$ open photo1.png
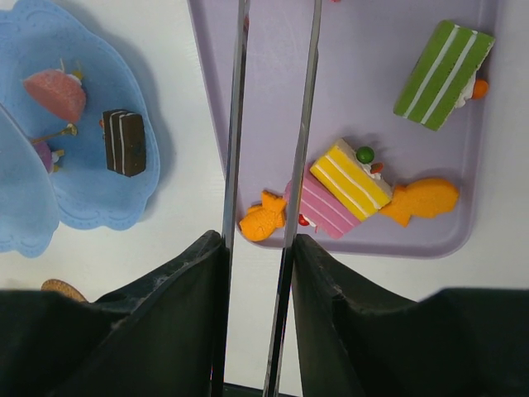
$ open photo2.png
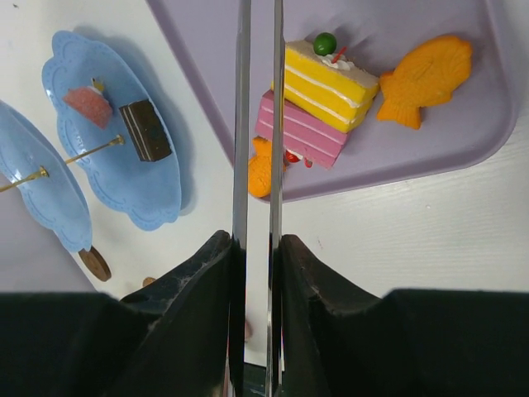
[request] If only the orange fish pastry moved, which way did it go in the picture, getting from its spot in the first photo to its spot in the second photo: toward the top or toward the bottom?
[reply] Toward the top
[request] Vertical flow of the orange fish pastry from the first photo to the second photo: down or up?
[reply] Up
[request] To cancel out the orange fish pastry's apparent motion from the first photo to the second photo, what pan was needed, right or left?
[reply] Right
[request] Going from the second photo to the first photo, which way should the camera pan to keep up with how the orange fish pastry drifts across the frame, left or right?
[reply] Left
